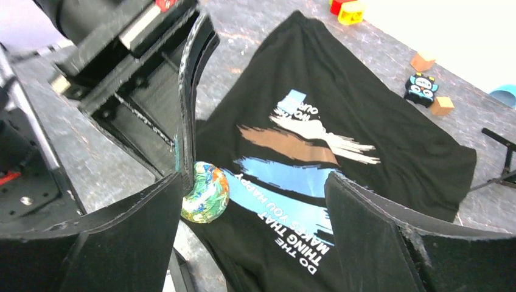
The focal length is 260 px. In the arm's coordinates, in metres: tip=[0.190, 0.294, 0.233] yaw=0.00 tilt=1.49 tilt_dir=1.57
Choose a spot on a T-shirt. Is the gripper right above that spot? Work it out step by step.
T-shirt: pixel (308, 120)
Where the gripper would land: (247, 253)
Error right in the picture ≈ 0.100 m
Error up in the picture ≈ 0.219 m
Picture right, in the arm's axes = (cos(yaw), sin(yaw)) = (cos(0.00), sin(0.00)) = (1.000, 0.000)
Picture up, in the arm's axes = (-sin(yaw), cos(yaw)) = (0.000, 1.000)
Move = error right × picture right + error up × picture up = 0.100 × (1.000, 0.000) + 0.219 × (0.000, 1.000) = (0.100, 0.219) m
Goal = tip + move = (0.190, 0.294) + (0.100, 0.219) = (0.290, 0.513) m
Length of the move = √(0.100² + 0.219²) = 0.241 m
Lined up (within 0.02 m)? 0.241 ≥ 0.02, so no
